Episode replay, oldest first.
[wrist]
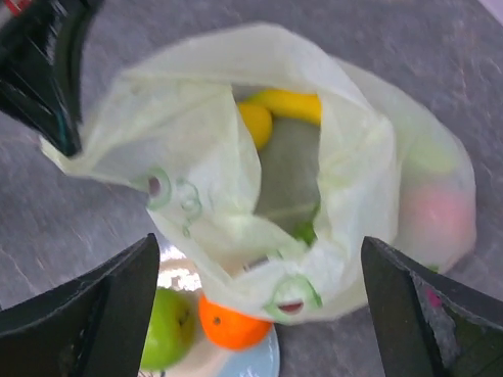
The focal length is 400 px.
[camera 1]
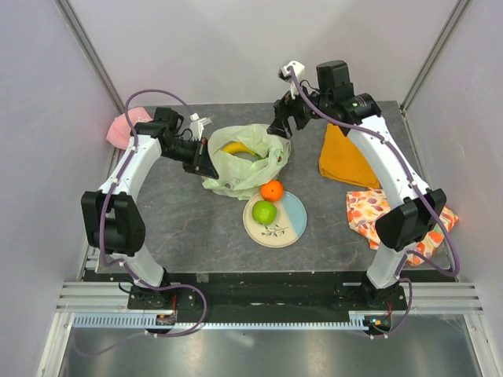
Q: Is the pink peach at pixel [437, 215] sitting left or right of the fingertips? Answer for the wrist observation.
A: right
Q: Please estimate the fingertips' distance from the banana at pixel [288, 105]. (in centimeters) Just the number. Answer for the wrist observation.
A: 32.9
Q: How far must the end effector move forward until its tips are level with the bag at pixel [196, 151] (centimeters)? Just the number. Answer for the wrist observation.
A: 20.0
